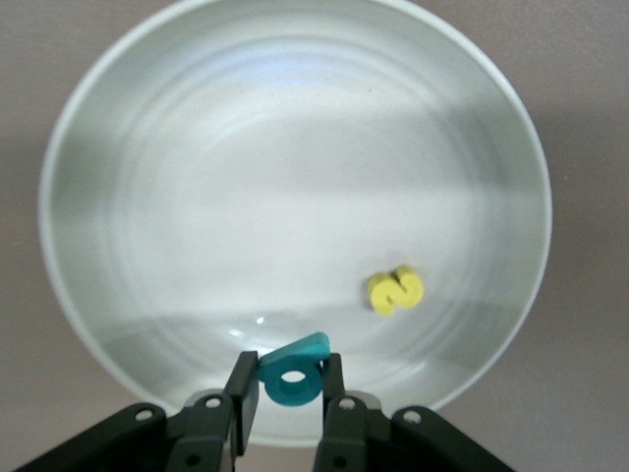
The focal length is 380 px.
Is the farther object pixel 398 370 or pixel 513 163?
pixel 398 370

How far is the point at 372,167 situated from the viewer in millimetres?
158

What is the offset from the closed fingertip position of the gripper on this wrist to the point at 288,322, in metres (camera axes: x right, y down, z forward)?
(-0.003, -0.019, 0.022)

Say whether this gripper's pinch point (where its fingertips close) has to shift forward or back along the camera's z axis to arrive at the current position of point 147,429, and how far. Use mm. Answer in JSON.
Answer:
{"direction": "back", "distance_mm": 59}

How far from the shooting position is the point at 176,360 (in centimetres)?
18.6

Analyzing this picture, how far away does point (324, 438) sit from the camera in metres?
0.097

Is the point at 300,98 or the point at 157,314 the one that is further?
the point at 157,314

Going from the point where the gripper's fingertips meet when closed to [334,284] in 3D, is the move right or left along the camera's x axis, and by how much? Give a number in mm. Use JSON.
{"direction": "right", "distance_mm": 19}

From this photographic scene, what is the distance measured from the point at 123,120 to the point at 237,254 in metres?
0.070

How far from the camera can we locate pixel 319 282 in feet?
0.584

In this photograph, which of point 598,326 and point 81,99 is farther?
point 598,326

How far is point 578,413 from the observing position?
214 mm

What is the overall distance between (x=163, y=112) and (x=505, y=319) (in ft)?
0.542

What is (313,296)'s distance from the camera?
18.1cm

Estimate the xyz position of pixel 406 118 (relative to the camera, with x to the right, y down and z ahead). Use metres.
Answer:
(0.035, -0.047, 0.150)

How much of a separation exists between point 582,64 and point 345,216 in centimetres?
10.9

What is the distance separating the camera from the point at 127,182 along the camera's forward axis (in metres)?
0.155

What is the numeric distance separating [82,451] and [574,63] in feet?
0.679

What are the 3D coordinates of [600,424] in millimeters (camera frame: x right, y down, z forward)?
(163, 107, 217)

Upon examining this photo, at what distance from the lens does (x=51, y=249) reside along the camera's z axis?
0.146 m

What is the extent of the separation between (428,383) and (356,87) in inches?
5.52

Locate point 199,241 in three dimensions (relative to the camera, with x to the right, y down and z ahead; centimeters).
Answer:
(-5.2, 0.2, 16.9)

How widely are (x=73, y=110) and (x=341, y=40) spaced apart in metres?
0.095

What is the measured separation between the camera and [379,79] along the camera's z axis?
0.470 ft

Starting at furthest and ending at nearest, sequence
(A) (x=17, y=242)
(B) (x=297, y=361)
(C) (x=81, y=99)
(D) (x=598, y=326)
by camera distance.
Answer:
(D) (x=598, y=326) → (A) (x=17, y=242) → (B) (x=297, y=361) → (C) (x=81, y=99)

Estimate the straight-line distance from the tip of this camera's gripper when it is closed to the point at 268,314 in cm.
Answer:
3.3

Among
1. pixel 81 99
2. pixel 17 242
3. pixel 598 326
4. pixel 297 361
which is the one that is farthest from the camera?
pixel 598 326
